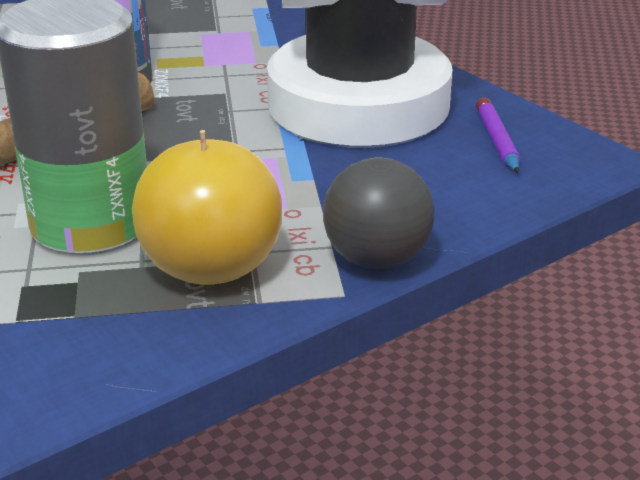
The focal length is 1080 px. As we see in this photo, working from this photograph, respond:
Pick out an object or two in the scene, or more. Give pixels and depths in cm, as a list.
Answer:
- ball (378, 213): 52.3 cm

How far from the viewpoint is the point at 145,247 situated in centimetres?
52.6

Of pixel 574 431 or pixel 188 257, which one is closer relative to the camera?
pixel 188 257

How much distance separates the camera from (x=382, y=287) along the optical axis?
0.546 meters

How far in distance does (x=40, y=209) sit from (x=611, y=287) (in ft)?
3.930

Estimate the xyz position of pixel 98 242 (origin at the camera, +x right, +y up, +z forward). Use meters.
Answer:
(-0.115, -0.001, 0.564)

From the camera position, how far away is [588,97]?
7.094ft

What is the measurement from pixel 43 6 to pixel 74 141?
7.0 cm

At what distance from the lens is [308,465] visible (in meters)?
1.293

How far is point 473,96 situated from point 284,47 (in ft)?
0.436

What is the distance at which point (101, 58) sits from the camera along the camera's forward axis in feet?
1.691

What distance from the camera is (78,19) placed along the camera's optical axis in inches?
20.60

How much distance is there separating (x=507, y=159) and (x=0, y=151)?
30.0cm

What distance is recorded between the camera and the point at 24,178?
0.556 metres

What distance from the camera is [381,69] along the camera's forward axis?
67.0 cm

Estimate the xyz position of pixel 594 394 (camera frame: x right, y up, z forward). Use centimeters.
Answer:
(35.5, -20.0, 140.1)

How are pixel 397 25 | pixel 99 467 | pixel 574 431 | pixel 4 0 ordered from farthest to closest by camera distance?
pixel 574 431, pixel 4 0, pixel 397 25, pixel 99 467

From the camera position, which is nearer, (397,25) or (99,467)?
(99,467)
